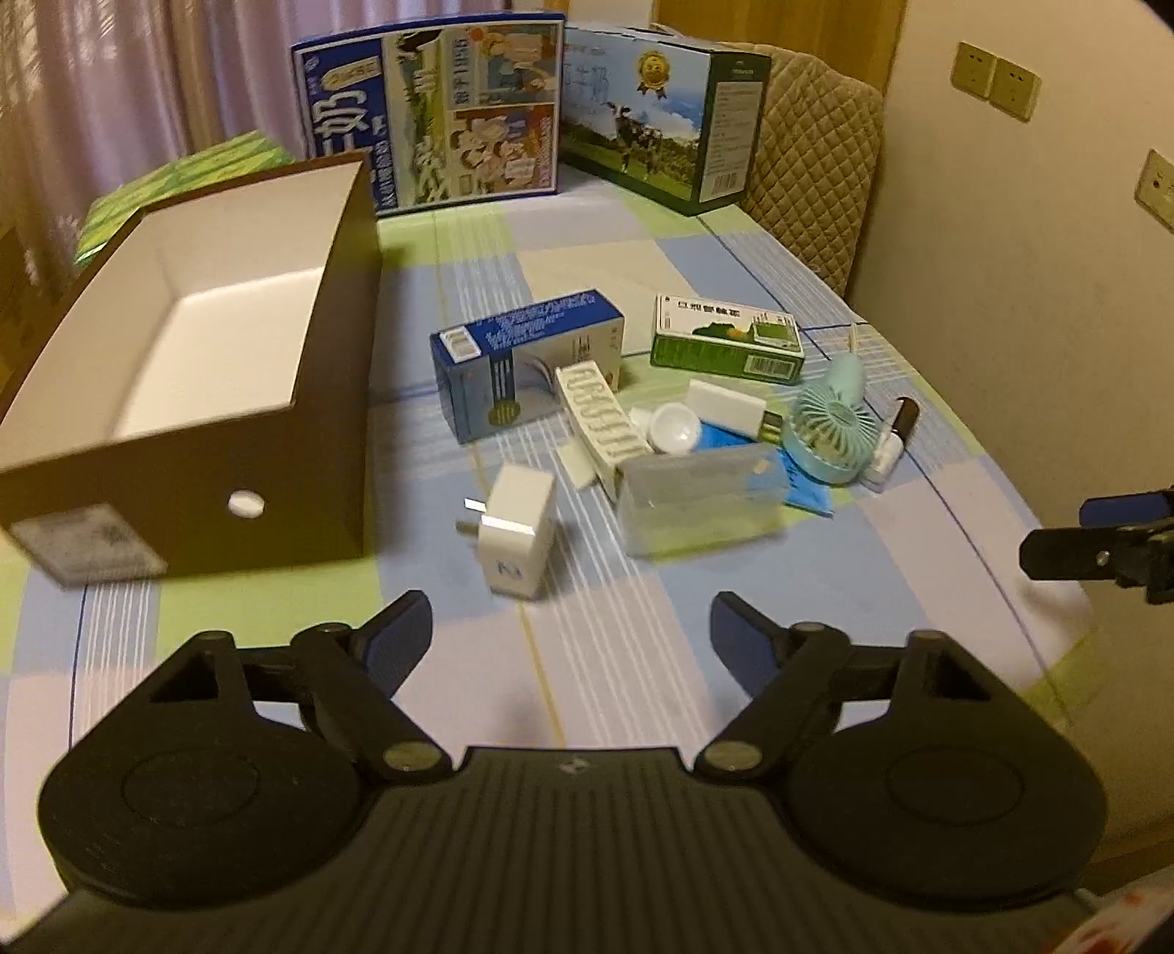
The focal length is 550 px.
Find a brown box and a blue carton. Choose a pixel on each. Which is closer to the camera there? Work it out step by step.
Brown box: pixel (197, 385), depth ≈ 37.5 cm
Blue carton: pixel (495, 365), depth ≈ 31.9 cm
Compare the depths: 31.9 < 37.5
Closer to the camera: blue carton
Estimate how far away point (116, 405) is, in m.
0.35
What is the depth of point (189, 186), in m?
0.44
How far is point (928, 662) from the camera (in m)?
0.07
